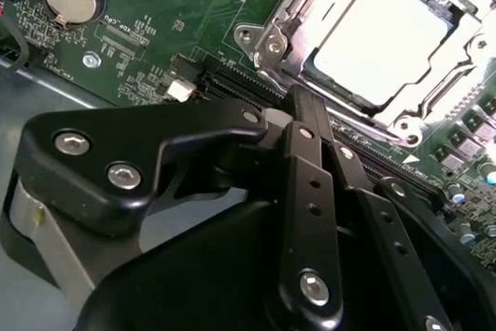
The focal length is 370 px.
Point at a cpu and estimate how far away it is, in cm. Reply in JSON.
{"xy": [380, 40], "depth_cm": 14.7}
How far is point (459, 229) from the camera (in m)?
0.208
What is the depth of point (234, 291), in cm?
6.4
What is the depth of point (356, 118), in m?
0.172
